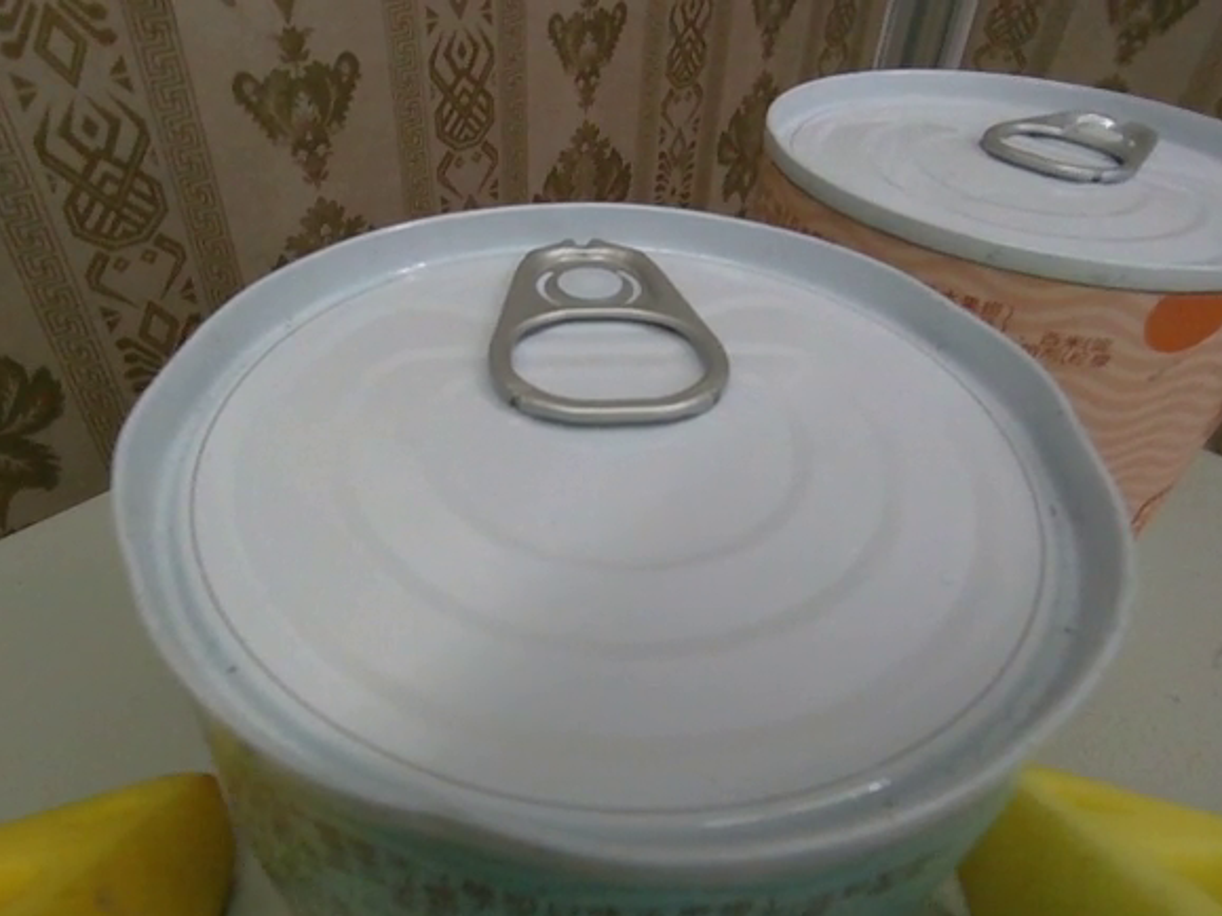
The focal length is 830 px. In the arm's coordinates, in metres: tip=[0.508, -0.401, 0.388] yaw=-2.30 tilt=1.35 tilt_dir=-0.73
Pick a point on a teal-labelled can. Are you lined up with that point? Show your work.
Teal-labelled can: pixel (611, 570)
Where the gripper would land if lowered vertically: (588, 808)
Offset right in the image: about -0.001 m
Offset up in the image: about -0.013 m (measured in the arm's xy plane; from this camera angle, the point appears above the landing spot)
Image right, in the arm's axes = (cos(yaw), sin(yaw)) = (cos(-2.30), sin(-2.30)) = (-0.666, -0.746)
Image up, in the arm's axes = (-sin(yaw), cos(yaw)) = (0.746, -0.666)
Move = offset right * image right + offset up * image up = -0.001 * (-0.666, -0.746) + (-0.013) * (0.746, -0.666) = (-0.009, 0.009) m
Target = tip + move = (0.508, -0.401) + (-0.009, 0.009) = (0.499, -0.392) m
Length of the move = sqrt((-0.009)^2 + 0.009^2) = 0.013 m
Lined up (within 0.02 m)? 0.013 < 0.02, so yes
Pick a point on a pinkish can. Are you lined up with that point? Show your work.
Pinkish can: pixel (1030, 233)
Where the gripper would land if lowered vertically: (588, 808)
Offset right in the image: about 0.051 m
Offset up in the image: about 0.042 m
Image right, in the arm's axes = (cos(yaw), sin(yaw)) = (cos(-2.30), sin(-2.30)) = (-0.666, -0.746)
Image up, in the arm's axes = (-sin(yaw), cos(yaw)) = (0.746, -0.666)
Move = offset right * image right + offset up * image up = 0.051 * (-0.666, -0.746) + 0.042 * (0.746, -0.666) = (-0.003, -0.066) m
Target = tip + move = (0.508, -0.401) + (-0.003, -0.066) = (0.505, -0.467) m
Length of the move = sqrt((-0.003)^2 + (-0.066)^2) = 0.066 m
Lined up (within 0.02 m)? 0.066 >= 0.02, so no
